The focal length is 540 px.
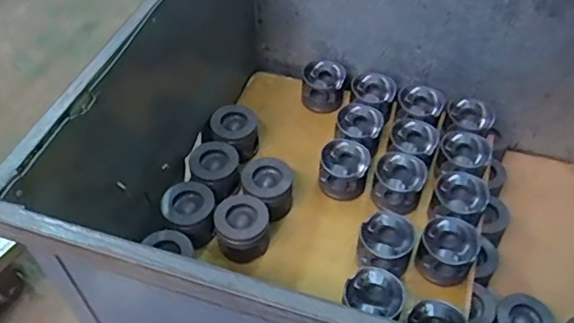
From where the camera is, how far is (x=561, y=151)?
1.13 metres

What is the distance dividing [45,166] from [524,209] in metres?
0.89

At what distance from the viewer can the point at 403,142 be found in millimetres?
993

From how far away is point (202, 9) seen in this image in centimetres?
113.9

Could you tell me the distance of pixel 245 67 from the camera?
48.02 inches

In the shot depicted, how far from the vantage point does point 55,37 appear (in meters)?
1.63

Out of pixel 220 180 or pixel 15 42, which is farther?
pixel 15 42

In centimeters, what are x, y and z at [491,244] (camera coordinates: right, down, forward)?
(35.1, 14.2, 93.3)

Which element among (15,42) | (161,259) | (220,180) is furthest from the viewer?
(15,42)

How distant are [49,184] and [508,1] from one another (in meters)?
0.81

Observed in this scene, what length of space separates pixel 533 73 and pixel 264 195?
1.842 ft

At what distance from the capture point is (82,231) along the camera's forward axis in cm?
50.9

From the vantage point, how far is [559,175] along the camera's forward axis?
1.12 meters

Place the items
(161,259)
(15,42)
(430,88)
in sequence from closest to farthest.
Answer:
(161,259) → (430,88) → (15,42)

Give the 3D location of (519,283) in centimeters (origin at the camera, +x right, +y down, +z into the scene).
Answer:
(44.8, 23.6, 105.0)

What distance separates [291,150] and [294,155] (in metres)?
0.01

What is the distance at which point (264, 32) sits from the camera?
3.768 ft

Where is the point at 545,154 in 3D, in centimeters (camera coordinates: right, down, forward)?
(54.4, -1.5, 114.4)

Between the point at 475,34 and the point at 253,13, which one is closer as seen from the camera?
the point at 475,34

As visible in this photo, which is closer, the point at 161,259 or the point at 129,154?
the point at 161,259

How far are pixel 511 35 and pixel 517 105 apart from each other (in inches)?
6.81

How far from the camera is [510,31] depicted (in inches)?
38.41

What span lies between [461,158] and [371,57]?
0.967 feet
